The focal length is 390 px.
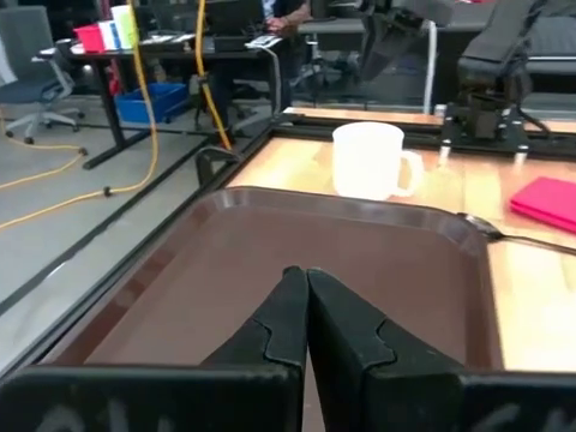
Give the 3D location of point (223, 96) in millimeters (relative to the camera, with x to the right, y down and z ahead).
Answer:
(-438, -807, 2606)

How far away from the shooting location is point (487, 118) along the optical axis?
63.9 centimetres

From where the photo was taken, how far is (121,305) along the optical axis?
384mm

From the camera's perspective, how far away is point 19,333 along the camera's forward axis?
4.666 ft

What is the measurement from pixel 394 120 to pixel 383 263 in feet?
1.397

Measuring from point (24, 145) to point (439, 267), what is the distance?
3710 mm

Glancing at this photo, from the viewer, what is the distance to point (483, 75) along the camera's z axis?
23.75 inches

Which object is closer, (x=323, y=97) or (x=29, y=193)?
(x=29, y=193)

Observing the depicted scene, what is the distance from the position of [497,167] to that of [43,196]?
2.594 m

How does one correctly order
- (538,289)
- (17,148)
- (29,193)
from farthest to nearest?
(17,148)
(29,193)
(538,289)

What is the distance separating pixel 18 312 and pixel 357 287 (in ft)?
5.409

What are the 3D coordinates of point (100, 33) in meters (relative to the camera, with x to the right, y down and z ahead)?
(-1.078, -1.051, 2.143)

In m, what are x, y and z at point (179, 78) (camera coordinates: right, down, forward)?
(-1.004, -1.265, 3.511)

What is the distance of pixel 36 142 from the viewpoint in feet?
10.599

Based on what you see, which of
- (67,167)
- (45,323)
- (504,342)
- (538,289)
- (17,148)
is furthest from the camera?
(17,148)

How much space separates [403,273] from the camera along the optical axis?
0.435 metres

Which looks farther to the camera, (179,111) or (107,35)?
(179,111)

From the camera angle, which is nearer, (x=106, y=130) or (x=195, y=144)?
(x=195, y=144)

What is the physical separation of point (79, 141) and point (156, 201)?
1.453 m

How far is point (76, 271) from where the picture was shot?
1.728 m

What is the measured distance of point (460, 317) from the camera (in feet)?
1.248

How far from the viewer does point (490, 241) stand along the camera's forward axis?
1.566ft

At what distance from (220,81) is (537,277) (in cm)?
246.4
